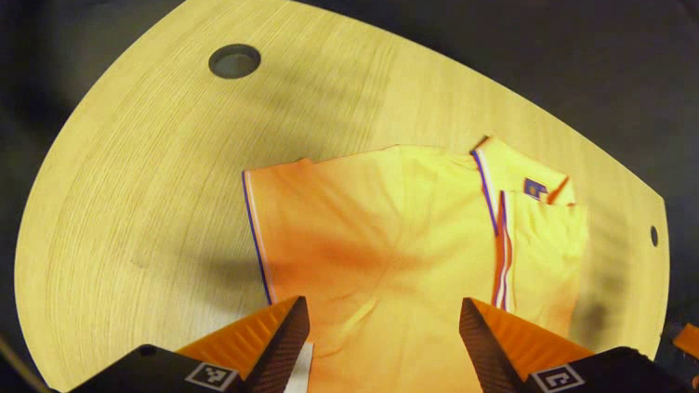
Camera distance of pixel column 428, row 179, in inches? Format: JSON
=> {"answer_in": 11.0}
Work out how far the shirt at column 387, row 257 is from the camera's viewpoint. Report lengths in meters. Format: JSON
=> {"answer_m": 0.243}
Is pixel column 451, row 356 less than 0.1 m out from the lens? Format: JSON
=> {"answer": false}
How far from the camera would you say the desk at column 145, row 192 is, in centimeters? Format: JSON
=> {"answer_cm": 21.2}
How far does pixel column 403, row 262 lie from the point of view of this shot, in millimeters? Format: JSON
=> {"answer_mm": 244}
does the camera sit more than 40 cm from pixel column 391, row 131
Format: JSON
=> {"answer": false}
